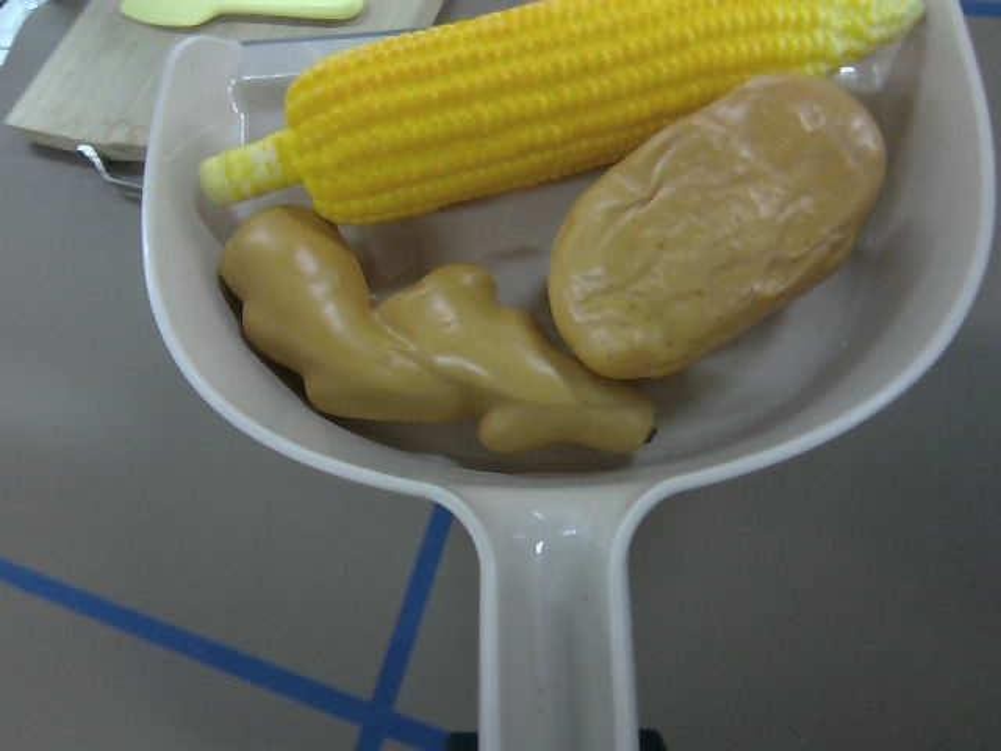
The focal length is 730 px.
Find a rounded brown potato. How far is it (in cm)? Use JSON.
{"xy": [745, 202], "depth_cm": 16.5}
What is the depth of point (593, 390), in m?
0.183
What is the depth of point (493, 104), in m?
0.193
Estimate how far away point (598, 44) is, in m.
0.188
